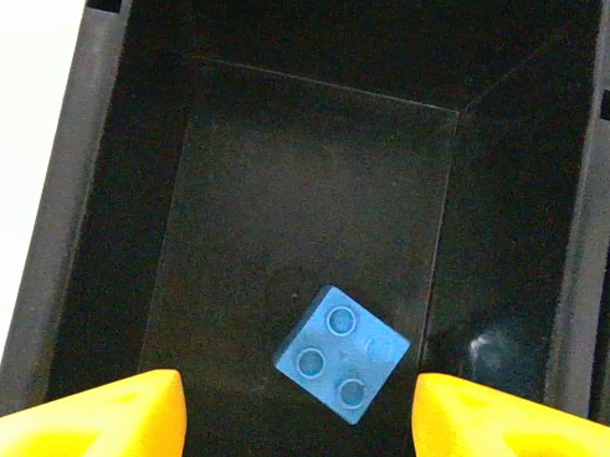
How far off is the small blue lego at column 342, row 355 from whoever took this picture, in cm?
15.2
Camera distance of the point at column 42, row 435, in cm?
6.9
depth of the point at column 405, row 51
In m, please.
0.149
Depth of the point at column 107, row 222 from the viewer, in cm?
10.7
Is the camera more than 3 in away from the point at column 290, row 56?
Yes
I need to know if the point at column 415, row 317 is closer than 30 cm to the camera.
Yes
